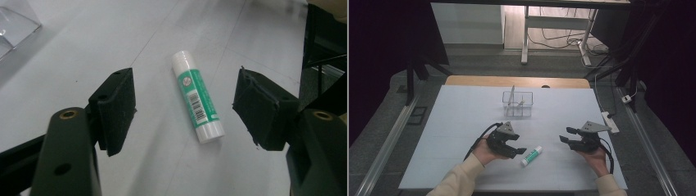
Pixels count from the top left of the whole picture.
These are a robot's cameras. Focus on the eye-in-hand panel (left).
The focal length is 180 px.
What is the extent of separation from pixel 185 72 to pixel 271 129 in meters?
0.112

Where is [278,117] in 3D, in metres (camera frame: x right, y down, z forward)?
(0.046, 0.008, 0.076)

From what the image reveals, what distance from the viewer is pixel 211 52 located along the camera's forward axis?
22.7 cm

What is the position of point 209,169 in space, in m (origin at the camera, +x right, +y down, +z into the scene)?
(0.035, 0.067, 0.164)

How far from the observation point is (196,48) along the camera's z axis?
22.5cm

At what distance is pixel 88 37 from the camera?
20.7 centimetres

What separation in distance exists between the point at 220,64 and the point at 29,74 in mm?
209

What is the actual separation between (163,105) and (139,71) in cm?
4.9

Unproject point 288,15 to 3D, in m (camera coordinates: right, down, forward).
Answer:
(0.190, -0.134, 0.288)

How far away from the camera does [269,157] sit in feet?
0.586

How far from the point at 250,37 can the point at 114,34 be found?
18.6 cm

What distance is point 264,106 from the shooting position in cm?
8.2

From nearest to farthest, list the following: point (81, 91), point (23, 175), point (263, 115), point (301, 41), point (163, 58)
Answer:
point (23, 175)
point (263, 115)
point (81, 91)
point (163, 58)
point (301, 41)

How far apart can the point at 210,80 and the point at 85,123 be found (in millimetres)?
163

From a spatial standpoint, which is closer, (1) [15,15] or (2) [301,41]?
(1) [15,15]

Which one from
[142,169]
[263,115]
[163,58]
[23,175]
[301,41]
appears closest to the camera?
[23,175]

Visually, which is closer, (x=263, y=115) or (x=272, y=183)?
(x=263, y=115)

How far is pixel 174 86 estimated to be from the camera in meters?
0.197

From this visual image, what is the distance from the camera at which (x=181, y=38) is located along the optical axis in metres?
0.229

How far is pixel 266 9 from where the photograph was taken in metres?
0.286

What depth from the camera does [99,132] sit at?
7.6cm

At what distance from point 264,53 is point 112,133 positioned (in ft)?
0.772

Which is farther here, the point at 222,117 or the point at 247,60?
the point at 247,60
